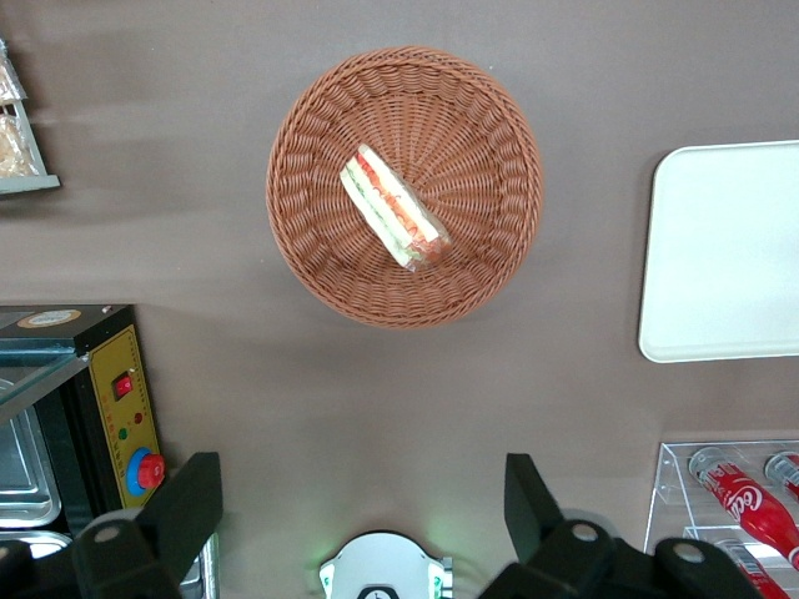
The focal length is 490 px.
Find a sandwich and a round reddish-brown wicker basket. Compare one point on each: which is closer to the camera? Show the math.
Sandwich: at (393, 206), depth ≈ 47.9 cm
Round reddish-brown wicker basket: at (312, 237), depth ≈ 56.5 cm
Depths: 47.9 < 56.5
Closer: sandwich
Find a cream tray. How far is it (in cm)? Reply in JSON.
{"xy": [730, 250], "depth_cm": 58.4}
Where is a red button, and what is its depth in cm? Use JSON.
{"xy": [122, 387], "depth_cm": 57.8}
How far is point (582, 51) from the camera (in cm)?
52.0
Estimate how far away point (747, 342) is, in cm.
62.1
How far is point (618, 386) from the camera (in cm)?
64.4
